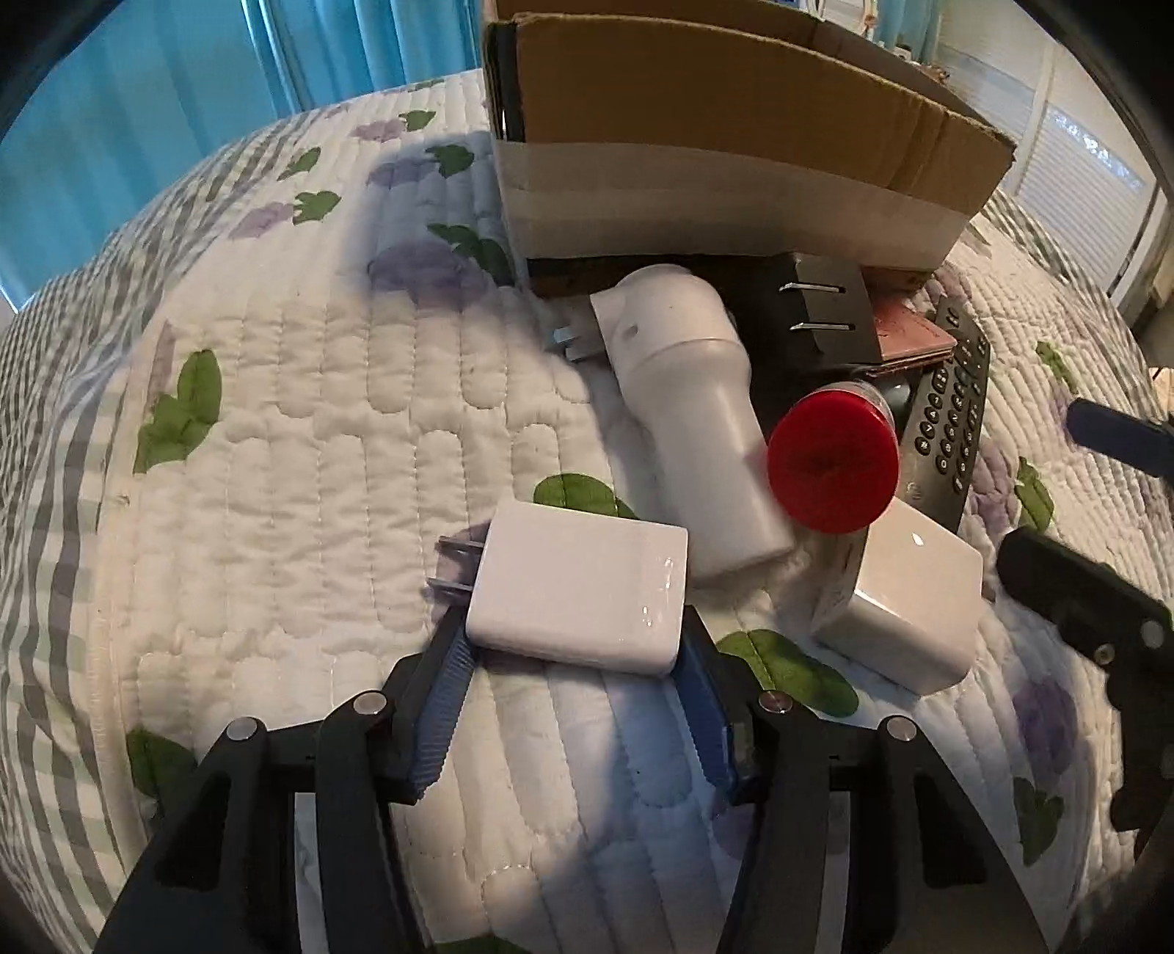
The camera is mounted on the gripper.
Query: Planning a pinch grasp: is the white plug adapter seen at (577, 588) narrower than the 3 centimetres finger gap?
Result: no
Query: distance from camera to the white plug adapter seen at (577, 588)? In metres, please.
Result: around 0.103 metres
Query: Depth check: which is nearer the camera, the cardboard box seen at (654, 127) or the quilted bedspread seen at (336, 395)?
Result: the cardboard box
